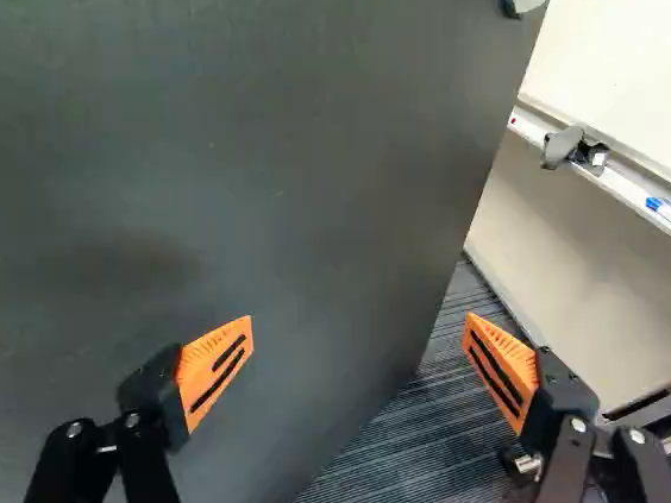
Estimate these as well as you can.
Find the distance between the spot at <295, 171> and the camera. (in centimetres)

I'd estimate 19.7 centimetres.

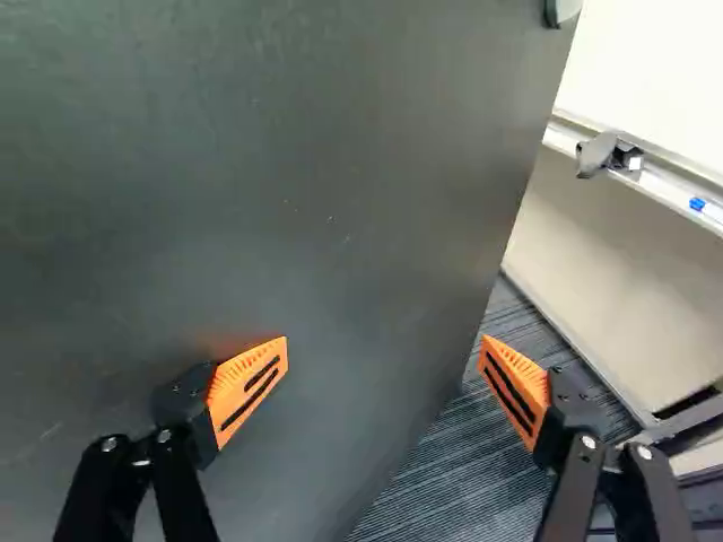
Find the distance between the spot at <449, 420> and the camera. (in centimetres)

I'd estimate 89.1 centimetres.

